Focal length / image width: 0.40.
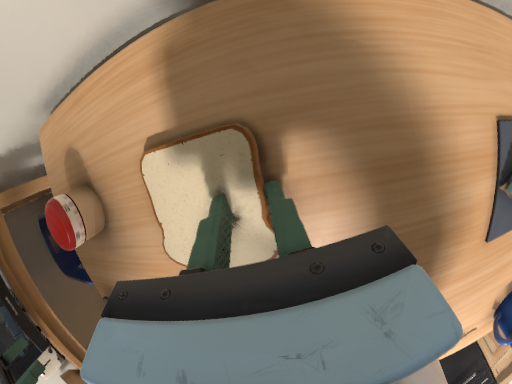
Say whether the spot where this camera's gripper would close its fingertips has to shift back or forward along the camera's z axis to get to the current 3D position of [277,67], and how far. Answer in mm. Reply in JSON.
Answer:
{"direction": "back", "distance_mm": 27}

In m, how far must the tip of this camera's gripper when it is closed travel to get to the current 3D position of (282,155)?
0.041

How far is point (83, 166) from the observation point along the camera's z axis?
18.4 cm

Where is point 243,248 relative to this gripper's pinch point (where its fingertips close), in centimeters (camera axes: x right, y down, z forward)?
(-0.4, 3.9, 0.6)

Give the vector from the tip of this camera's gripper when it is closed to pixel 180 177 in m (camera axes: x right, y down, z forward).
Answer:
(-0.051, -0.016, -0.003)

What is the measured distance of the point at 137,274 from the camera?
0.714 ft

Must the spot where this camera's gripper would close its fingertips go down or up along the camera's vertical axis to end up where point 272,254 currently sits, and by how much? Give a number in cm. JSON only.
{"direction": "down", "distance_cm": 4.3}

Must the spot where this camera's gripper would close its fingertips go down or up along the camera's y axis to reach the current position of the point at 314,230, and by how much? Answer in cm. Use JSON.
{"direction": "down", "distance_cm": 2.5}

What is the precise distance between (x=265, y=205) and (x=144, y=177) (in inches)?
4.05

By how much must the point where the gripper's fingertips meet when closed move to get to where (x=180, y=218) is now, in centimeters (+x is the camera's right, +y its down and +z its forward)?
(-5.6, 1.6, 0.8)

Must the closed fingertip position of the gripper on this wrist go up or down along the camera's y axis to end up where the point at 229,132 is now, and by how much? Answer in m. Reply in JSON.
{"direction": "up", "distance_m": 0.045}

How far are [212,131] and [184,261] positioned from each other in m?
0.118

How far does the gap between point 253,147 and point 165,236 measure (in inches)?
4.38

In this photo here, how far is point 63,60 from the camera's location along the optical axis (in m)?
0.124

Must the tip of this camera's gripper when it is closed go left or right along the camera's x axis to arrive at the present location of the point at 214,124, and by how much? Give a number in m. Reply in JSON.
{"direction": "left", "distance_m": 0.025}

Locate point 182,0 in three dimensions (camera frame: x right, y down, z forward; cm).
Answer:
(-7.0, -18.2, 12.8)

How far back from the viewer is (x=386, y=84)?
11.4 centimetres

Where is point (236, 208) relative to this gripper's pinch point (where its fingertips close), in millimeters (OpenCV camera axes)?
(-9, 7, 1)

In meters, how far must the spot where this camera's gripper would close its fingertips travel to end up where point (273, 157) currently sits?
0.036

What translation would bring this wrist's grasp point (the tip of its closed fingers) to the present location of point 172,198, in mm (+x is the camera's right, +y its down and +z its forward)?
(-61, 0, 4)
